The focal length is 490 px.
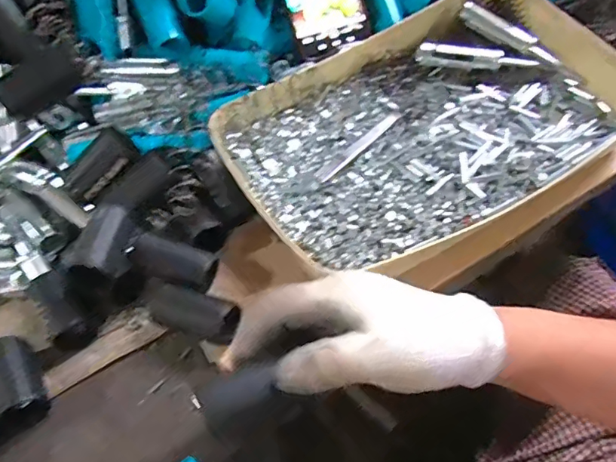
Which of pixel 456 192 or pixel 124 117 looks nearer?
pixel 456 192

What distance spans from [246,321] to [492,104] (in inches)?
12.26

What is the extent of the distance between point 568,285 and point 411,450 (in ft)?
1.455

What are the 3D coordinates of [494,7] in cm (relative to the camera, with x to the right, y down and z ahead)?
(19.0, -22.3, 50.8)

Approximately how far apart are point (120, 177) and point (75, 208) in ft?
0.175

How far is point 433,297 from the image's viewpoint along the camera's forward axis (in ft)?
0.890

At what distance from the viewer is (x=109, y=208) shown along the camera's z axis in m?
0.403

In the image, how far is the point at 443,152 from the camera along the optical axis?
0.388 metres

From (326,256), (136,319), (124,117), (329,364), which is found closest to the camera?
(329,364)

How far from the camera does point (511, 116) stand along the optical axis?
45.0 cm

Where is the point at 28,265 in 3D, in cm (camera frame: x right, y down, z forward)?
(-22.4, 3.0, 41.4)

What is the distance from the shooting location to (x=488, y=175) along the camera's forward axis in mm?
373

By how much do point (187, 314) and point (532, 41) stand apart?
397mm

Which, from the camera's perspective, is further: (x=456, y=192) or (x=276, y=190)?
(x=276, y=190)

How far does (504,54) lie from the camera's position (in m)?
0.481

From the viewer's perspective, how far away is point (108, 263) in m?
0.371

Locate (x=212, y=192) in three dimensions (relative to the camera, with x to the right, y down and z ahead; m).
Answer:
(-0.077, -0.030, 0.416)

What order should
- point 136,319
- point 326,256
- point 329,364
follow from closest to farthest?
point 329,364
point 326,256
point 136,319

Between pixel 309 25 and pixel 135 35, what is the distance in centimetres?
16.2

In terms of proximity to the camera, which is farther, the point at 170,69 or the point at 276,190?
the point at 170,69

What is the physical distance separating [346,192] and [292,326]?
15.8 cm

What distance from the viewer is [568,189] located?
15.91 inches

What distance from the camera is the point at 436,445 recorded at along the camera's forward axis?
79.8 cm
